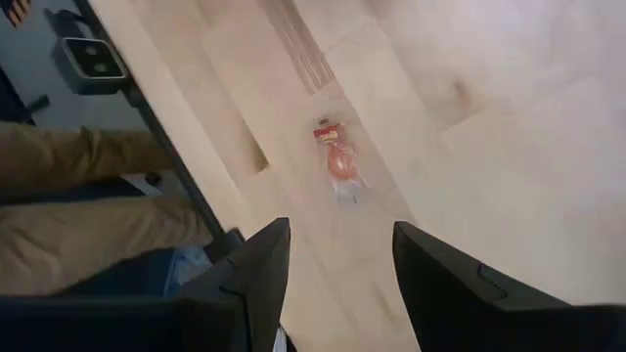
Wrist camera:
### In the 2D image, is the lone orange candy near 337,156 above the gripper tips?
Yes.

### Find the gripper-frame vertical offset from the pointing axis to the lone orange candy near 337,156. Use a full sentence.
The up/down move of the end effector in its own frame that lines it up with the lone orange candy near 337,156 is 21 mm down.

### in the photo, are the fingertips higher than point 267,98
No.

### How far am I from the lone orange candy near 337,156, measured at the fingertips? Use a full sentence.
The lone orange candy near 337,156 lies roughly 159 mm from the fingertips.

